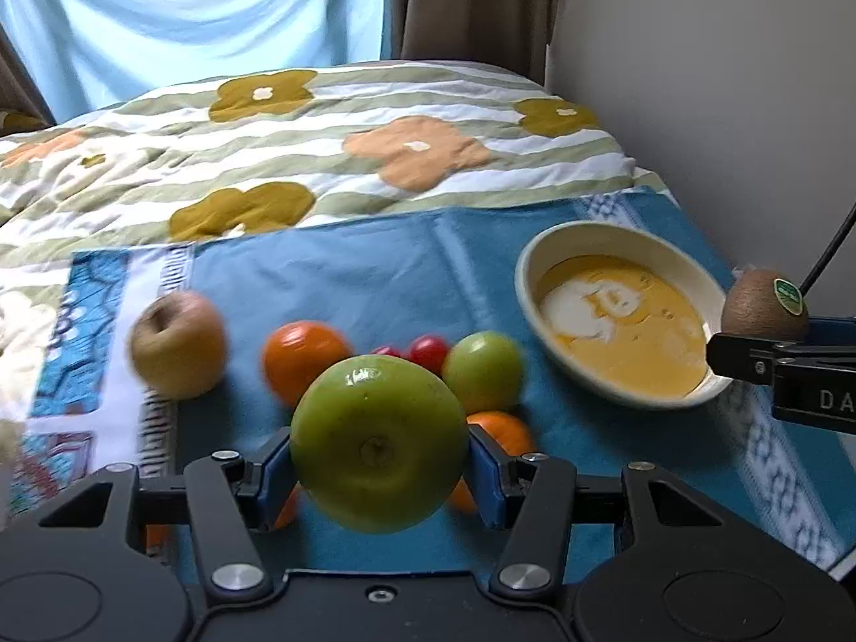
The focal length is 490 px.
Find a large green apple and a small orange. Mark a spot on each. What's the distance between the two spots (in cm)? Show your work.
Large green apple: at (381, 435), depth ≈ 11.8 cm
Small orange: at (300, 349), depth ≈ 29.5 cm
Difference across the image ≈ 5.1 cm
Depth difference = 29.5 − 11.8 = 17.7 cm
Straight-line distance = √(difference across the image² + depth difference²) = √(5.1² + 17.7²) = 18.4 cm
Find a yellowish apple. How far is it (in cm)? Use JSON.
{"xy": [178, 341], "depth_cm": 28.9}
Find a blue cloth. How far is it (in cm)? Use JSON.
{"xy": [113, 11], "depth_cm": 113.8}
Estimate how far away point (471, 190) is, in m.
0.854
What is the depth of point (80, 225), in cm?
80.4
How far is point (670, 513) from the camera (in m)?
0.084
